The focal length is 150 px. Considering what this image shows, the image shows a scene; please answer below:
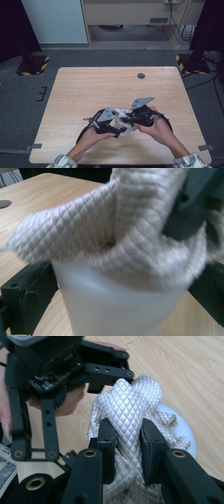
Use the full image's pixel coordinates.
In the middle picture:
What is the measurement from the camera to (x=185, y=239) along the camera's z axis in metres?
0.060

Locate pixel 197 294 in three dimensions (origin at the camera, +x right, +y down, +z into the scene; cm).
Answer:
(4.6, 2.3, 8.4)

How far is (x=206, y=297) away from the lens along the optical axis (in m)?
0.078

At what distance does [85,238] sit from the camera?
0.211ft

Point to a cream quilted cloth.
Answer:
(103,234)

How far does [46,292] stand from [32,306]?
0.040 ft

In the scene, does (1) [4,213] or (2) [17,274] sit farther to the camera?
(1) [4,213]

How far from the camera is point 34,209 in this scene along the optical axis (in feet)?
1.117

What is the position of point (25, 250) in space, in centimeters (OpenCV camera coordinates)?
(-3.9, -0.1, 6.6)

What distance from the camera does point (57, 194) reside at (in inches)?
15.74

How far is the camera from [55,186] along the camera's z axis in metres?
0.441

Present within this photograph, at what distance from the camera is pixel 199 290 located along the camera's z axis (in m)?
0.083

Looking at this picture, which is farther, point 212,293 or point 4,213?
point 4,213

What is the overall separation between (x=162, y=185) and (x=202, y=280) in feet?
0.190

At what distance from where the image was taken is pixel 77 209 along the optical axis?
0.060 metres

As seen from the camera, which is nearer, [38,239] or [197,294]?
[38,239]

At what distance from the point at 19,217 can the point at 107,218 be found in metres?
0.323

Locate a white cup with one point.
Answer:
[113,307]

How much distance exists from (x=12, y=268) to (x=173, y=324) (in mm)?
225
